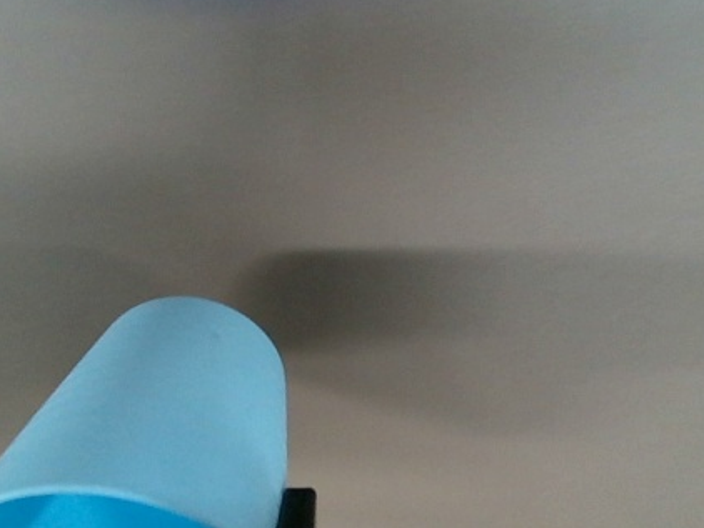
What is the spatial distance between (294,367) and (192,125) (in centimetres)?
9.1

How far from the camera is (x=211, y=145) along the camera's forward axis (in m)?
0.19

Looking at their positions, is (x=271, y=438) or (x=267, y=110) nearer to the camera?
(x=271, y=438)

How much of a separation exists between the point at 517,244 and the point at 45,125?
14.9cm

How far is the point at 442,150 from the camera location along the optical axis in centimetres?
18.7

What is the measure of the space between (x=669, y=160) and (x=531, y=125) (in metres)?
0.04

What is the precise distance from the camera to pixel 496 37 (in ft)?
0.56

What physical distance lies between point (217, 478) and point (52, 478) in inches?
1.23

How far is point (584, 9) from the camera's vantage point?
166 millimetres

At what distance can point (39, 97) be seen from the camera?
0.624 feet

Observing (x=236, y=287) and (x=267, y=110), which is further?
(x=236, y=287)

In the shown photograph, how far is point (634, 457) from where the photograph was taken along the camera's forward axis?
0.24 metres

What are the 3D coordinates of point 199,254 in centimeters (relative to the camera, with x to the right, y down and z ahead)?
(-5.0, -0.3, 21.1)

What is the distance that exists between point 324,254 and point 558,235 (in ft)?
0.23

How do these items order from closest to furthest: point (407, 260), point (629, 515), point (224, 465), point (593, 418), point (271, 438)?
point (224, 465), point (271, 438), point (407, 260), point (593, 418), point (629, 515)

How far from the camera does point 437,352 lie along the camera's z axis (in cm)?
22.1

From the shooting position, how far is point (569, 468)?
0.800 ft

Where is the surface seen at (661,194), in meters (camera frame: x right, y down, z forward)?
(0.088, -0.020, 0.188)

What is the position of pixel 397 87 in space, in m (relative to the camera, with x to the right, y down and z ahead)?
(0.012, -0.049, 0.180)

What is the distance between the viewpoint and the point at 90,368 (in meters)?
0.15

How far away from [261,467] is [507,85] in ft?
0.39

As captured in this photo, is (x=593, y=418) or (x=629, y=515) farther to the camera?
(x=629, y=515)

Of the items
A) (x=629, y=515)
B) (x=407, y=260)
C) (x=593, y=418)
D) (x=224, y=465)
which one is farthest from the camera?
(x=629, y=515)
